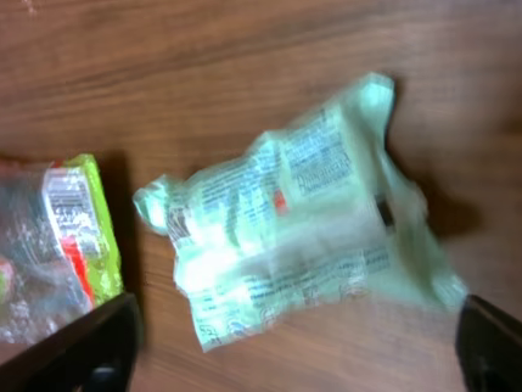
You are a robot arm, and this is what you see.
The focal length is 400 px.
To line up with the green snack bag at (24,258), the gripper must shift left.
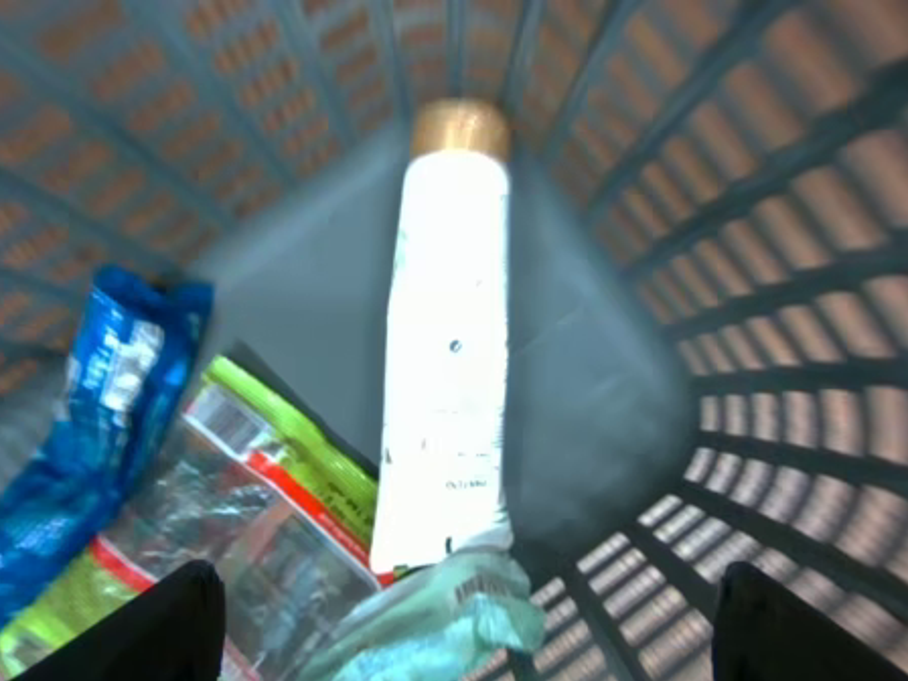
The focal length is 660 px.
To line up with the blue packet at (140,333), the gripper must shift left.
